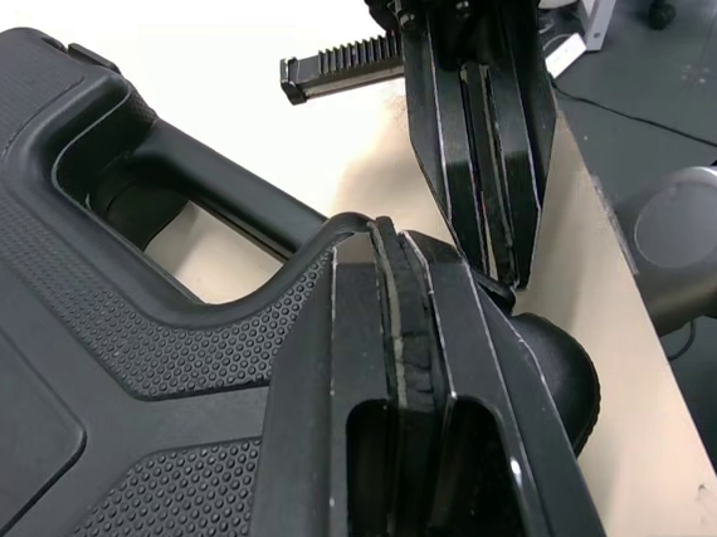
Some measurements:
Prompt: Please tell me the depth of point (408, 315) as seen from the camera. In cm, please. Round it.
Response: 7 cm

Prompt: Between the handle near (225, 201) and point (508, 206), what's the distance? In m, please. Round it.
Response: 0.09 m

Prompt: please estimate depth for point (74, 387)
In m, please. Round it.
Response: 0.10 m

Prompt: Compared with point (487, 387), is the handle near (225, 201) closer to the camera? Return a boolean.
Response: false

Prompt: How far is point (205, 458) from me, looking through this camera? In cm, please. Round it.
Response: 9 cm

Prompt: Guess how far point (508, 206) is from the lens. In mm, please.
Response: 118 mm

